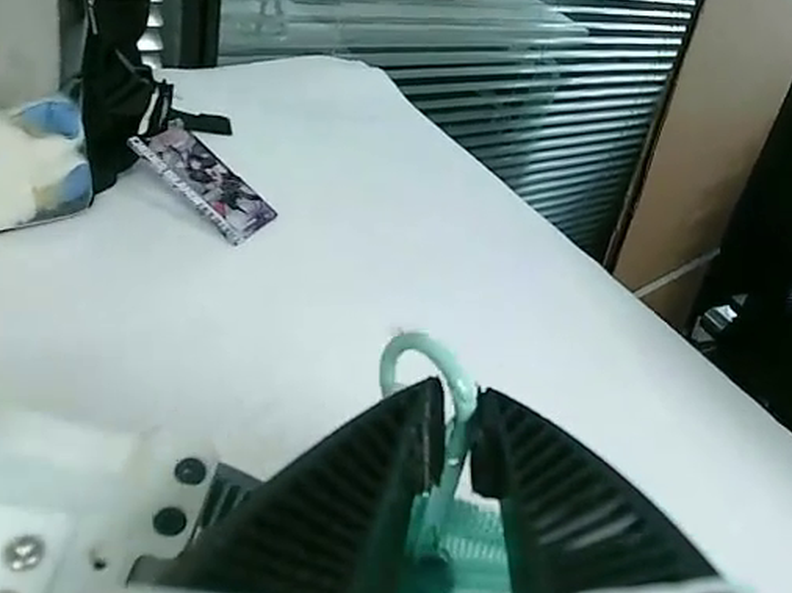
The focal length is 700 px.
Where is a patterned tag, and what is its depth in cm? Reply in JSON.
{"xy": [204, 180], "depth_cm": 52.8}
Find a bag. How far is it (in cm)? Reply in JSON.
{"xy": [43, 66], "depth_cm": 42.1}
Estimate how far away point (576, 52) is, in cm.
115.4
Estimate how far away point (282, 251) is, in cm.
52.3
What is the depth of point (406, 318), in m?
0.505
